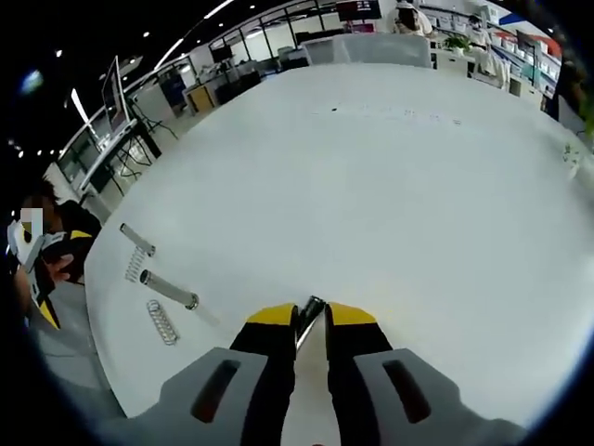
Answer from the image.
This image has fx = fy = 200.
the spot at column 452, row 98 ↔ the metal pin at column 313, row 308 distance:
52.0 centimeters
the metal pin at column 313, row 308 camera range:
12.3 centimeters
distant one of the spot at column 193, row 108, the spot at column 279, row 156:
the spot at column 193, row 108
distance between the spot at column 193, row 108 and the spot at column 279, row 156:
502.4 centimeters
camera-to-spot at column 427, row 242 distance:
13.3 centimeters
